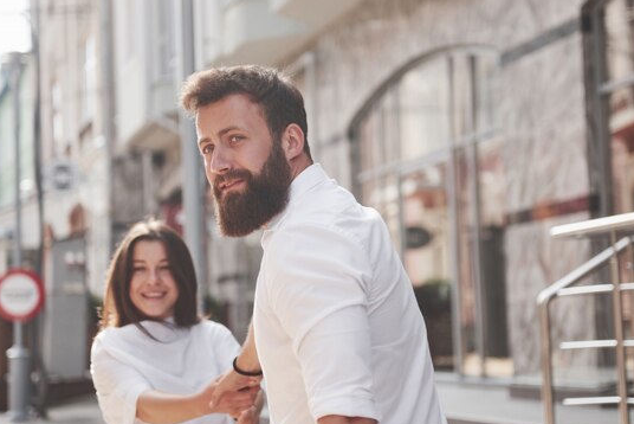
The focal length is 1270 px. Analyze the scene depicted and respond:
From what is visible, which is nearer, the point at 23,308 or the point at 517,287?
the point at 517,287

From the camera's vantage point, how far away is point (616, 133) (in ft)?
35.3

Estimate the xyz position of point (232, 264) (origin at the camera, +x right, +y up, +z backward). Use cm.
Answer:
(-149, -93, -2230)

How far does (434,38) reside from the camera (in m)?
14.0

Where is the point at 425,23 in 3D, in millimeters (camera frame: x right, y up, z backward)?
(1215, 2118, -14231)

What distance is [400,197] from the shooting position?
50.9ft

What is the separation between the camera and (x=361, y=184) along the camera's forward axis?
16.4 metres

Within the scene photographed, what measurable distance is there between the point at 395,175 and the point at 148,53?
9.48 m

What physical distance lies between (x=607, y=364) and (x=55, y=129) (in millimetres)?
28110

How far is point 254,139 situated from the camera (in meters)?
2.43

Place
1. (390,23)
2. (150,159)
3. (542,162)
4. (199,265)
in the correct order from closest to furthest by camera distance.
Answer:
(199,265), (542,162), (390,23), (150,159)

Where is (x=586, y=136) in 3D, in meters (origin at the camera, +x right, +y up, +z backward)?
(2.32, 0.65, -10.91)

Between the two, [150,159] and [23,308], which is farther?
[150,159]

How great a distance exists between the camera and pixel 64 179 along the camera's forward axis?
68.8 ft

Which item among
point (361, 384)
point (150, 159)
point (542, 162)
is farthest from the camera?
point (150, 159)

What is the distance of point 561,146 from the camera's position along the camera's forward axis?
37.1 feet

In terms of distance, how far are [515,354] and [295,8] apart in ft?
19.3

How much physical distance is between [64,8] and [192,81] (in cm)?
3184

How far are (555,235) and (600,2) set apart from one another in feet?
16.4

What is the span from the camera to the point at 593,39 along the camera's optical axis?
11.0 meters

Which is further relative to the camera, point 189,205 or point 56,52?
point 56,52

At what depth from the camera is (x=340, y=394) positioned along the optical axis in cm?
213

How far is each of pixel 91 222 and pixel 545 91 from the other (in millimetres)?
19972
